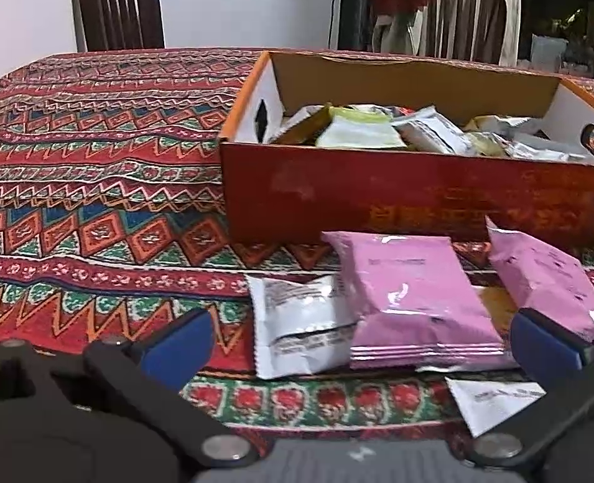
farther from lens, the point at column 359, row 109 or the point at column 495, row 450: point at column 359, row 109
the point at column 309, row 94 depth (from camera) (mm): 464
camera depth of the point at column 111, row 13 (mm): 929
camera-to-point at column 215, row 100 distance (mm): 520
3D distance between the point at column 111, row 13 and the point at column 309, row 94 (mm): 746
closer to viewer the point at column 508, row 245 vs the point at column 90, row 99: point at column 508, row 245
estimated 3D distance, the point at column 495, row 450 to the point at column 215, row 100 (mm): 516
